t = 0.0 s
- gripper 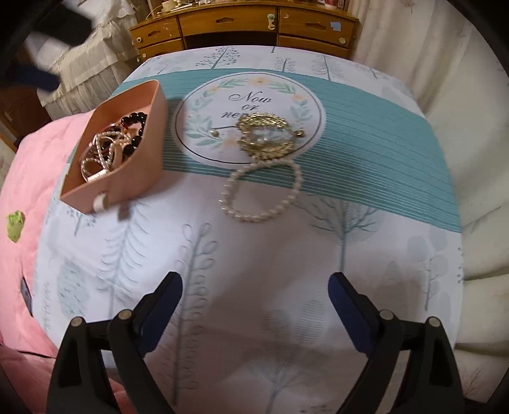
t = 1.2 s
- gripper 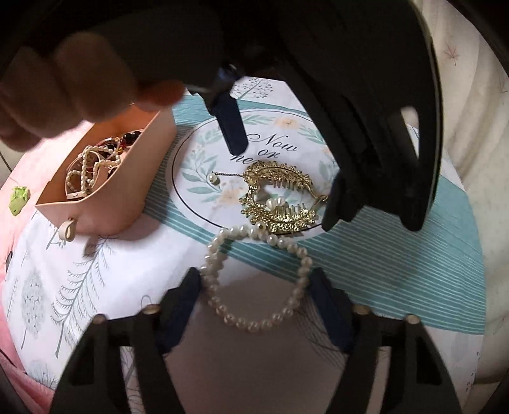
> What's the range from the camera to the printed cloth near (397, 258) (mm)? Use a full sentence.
The printed cloth near (397, 258) lies at roughly 129 mm from the camera.
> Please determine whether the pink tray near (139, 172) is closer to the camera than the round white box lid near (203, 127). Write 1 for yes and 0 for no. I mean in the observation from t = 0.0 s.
1
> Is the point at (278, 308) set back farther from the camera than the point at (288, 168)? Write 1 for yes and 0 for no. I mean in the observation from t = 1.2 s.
0
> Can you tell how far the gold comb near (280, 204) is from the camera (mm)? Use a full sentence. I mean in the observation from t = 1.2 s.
In camera coordinates, the gold comb near (280, 204) has a depth of 155 mm.
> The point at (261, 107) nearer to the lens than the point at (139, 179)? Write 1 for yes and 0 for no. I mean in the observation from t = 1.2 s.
0
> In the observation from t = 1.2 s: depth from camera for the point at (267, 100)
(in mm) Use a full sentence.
Along the camera's viewing axis, the point at (267, 100) is 266 mm out.
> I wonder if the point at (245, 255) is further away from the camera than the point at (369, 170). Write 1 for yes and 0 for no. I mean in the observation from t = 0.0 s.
0
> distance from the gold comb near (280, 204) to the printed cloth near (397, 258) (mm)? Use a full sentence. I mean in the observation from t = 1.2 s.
The straight-line distance between the gold comb near (280, 204) and the printed cloth near (397, 258) is 111 mm.
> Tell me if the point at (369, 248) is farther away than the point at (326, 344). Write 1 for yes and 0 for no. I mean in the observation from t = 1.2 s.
1
